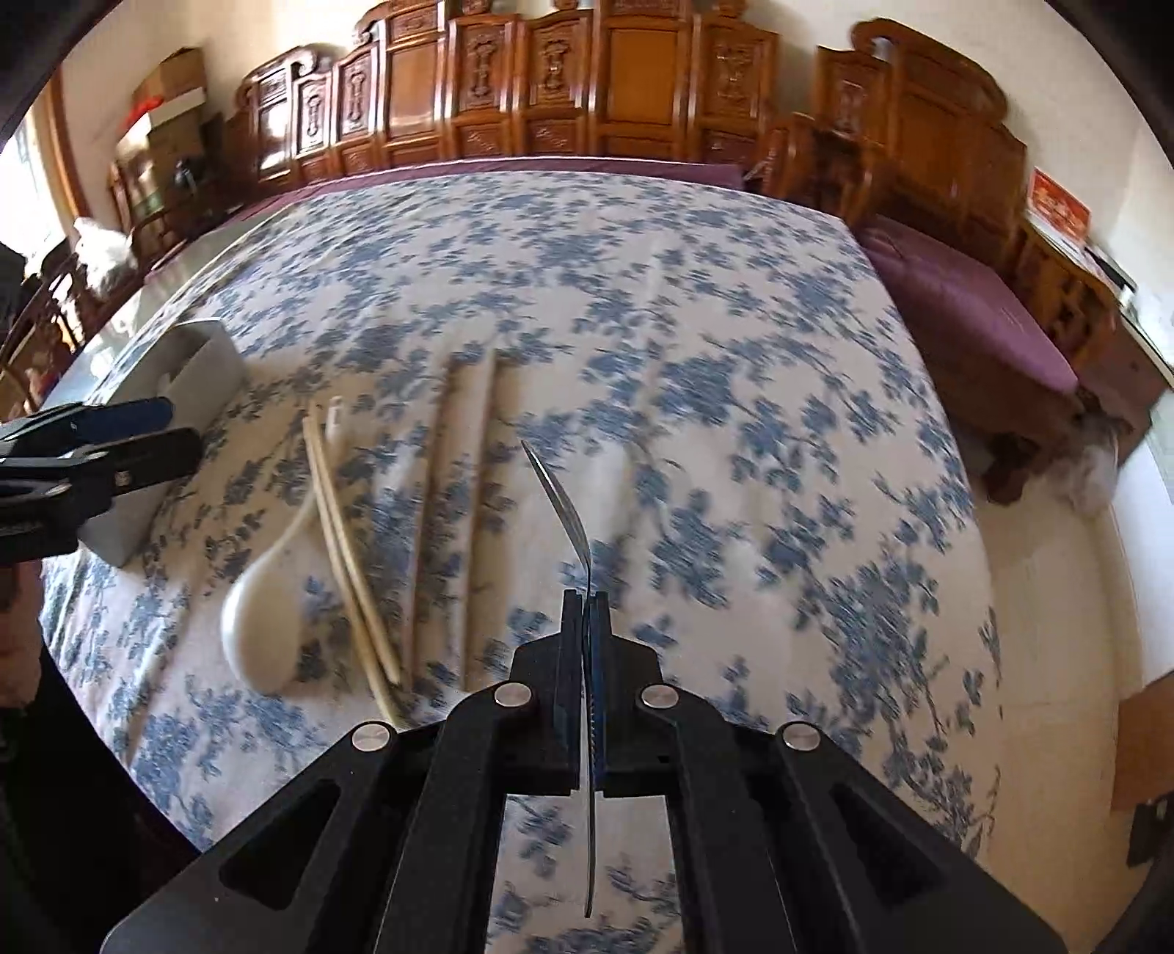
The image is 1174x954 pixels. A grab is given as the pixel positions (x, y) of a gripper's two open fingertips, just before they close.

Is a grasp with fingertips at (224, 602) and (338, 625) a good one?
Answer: Yes

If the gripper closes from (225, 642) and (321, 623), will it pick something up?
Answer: Yes

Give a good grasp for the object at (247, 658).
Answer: [[222, 683], [317, 569]]

